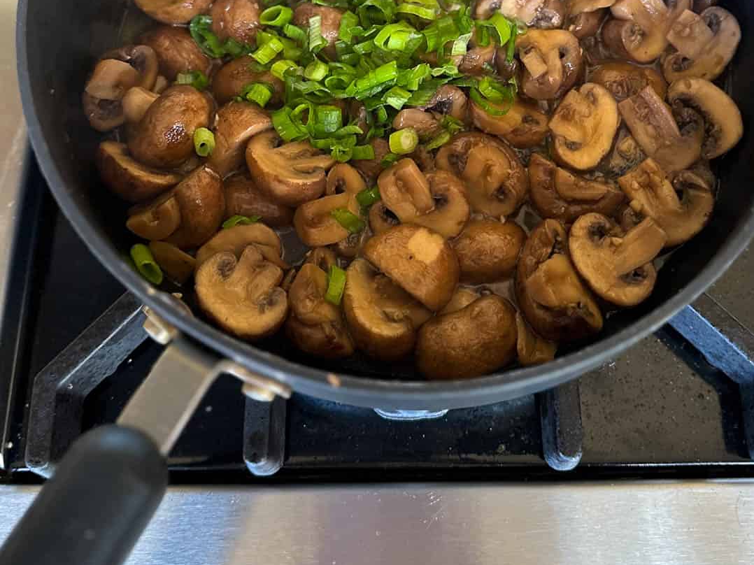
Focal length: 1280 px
Tell me the distance from the viewpoint to the pan rim.
1: 23.0 centimeters
2: 71.4 centimeters
3: 13.0 centimeters
4: 40.5 centimeters
4
Give the depth of the cooked mushroom at <554, 287> relative to the camera.
1: 150.1 centimeters
2: 85.4 centimeters
3: 48.6 centimeters
4: 263.6 centimeters
3
Sanity check: how long is the cooked mushroom at <554, 287> really?
1: 2.8 centimeters
2: 4.7 centimeters
3: 7.7 centimeters
4: 1.7 centimeters
2
